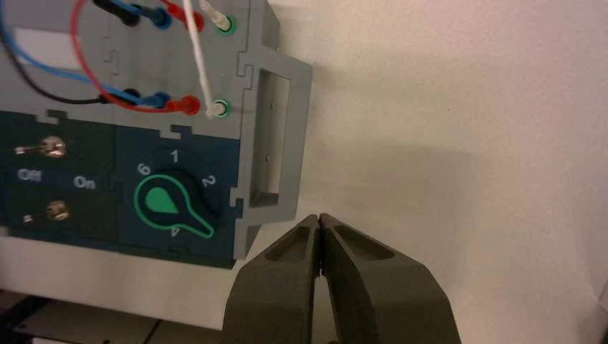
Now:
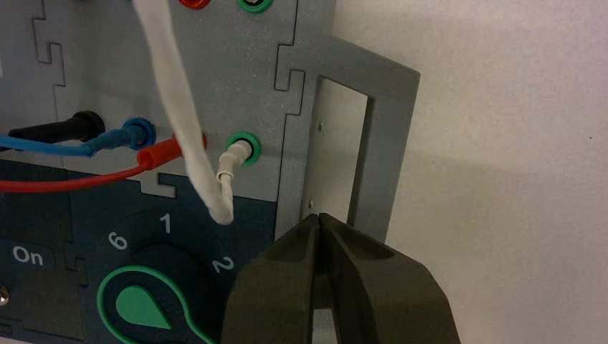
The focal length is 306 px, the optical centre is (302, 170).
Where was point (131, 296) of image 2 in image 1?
[155, 193]
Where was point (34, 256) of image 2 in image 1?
[89, 182]
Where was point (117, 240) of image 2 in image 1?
[144, 169]
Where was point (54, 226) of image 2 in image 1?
[103, 162]
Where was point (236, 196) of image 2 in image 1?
[216, 136]
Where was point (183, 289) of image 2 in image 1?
[186, 188]
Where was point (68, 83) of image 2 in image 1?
[120, 73]
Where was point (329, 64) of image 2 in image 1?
[265, 62]
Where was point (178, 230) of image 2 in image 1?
[182, 160]
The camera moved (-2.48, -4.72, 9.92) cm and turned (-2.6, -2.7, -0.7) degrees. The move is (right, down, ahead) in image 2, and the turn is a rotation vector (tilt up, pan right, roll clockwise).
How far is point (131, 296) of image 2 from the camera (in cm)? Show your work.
Match in image 1: (155, 193)
Lens distortion: small
With the camera's turn undone = (155, 193) rotated by (2.6, 2.7, 0.7) degrees = (172, 177)
Parallax in y = 177 - 296 = -119 px
Pixels from centre = 177 - 170 = 7 px
Depth = (focal length * move down - pixels from centre * move ahead) / parallax = (306 * (-4.72) - 7 * 9.92) / (-119) = (-1444.32 - 69.44) / (-119) = -1513.76 / (-119) = 12.7 cm
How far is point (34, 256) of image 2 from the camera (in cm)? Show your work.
Match in image 1: (89, 182)
Lens distortion: small
With the camera's turn undone = (89, 182) rotated by (2.6, 2.7, 0.7) degrees = (110, 166)
Parallax in y = 166 - 256 = -90 px
Pixels from centre = 166 - 170 = -4 px
Depth = (focal length * move down - pixels from centre * move ahead) / parallax = (306 * (-4.72) - (-4) * 9.92) / (-90) = (-1444.32 - (-39.68)) / (-90) = -1404.64 / (-90) = 15.6 cm
